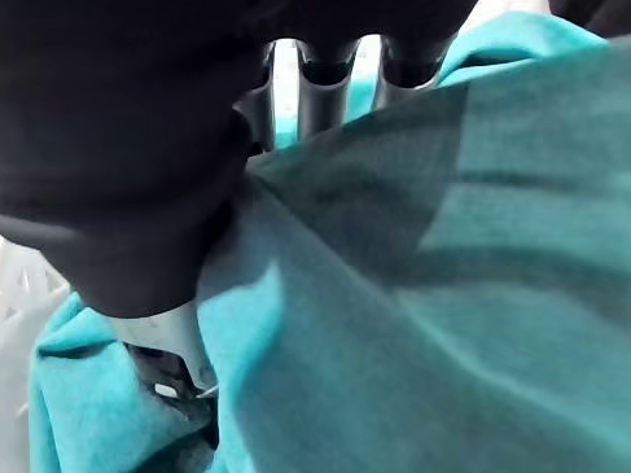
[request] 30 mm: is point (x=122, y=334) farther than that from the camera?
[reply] yep
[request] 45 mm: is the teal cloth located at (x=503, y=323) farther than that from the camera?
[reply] yep
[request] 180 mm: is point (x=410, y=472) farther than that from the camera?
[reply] nope
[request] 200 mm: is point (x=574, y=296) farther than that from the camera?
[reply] nope
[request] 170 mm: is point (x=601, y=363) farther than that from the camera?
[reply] nope
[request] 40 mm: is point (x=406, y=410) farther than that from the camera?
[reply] yep
